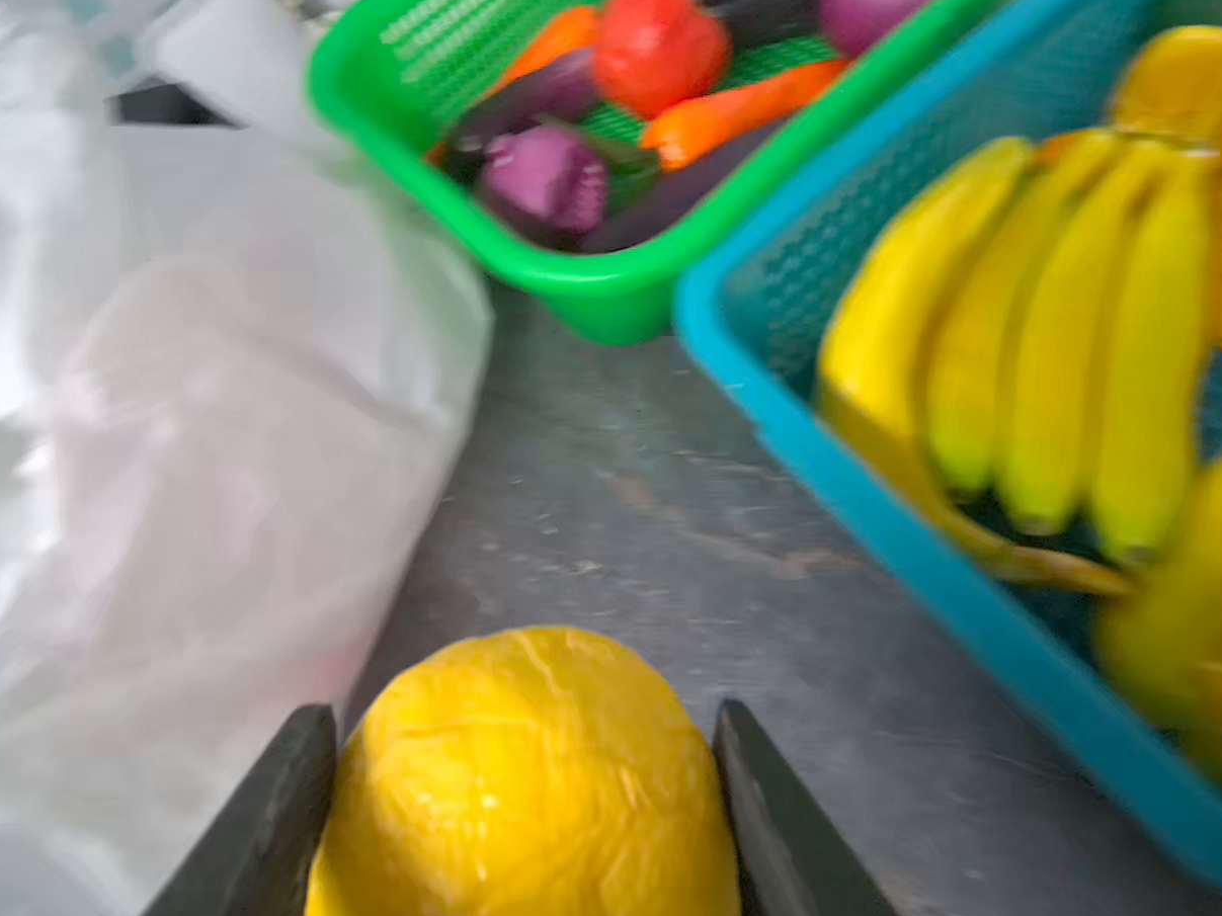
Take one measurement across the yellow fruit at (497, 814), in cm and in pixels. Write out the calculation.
Real size: about 4.6 cm
Edges: (330, 814), (724, 814)
Size in the image = 724 - 330 = 394 px
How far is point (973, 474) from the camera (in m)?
0.259
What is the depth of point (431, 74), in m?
0.426
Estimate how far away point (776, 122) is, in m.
0.345
